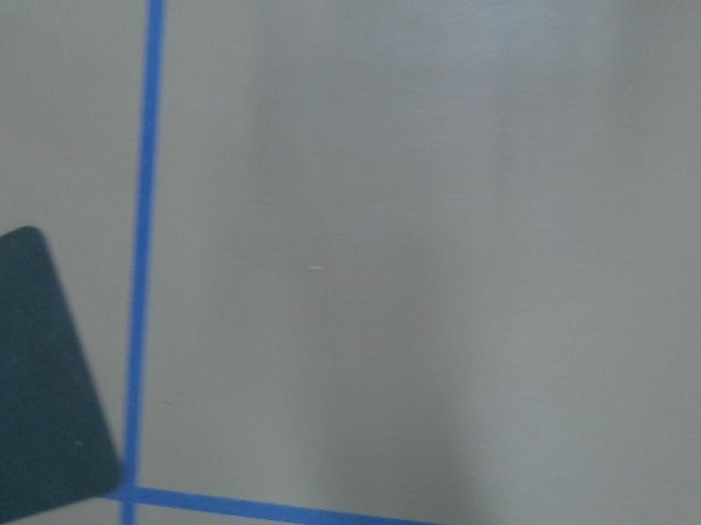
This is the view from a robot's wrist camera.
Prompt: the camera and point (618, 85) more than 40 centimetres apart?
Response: No

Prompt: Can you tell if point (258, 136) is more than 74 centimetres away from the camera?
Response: No

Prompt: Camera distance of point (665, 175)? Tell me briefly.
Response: The depth is 29.1 centimetres.

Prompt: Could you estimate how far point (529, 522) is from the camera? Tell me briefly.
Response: Close to 30.3 centimetres.

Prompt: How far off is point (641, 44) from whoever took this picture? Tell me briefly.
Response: It's about 29.1 centimetres away.

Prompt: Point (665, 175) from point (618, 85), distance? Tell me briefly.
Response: Best guess: 5.5 centimetres.

